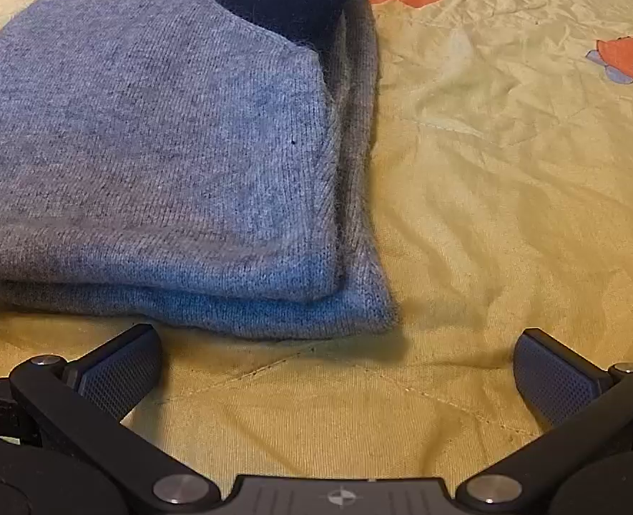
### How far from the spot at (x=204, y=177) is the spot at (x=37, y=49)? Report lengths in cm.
12.2

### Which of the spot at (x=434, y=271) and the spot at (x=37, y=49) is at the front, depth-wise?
spot at (x=434, y=271)

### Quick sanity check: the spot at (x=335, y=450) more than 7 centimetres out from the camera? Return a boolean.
True

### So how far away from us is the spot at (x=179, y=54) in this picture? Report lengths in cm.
21.3

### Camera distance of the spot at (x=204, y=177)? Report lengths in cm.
17.6

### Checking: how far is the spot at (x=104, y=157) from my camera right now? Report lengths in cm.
18.3

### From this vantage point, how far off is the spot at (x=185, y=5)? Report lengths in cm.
23.6

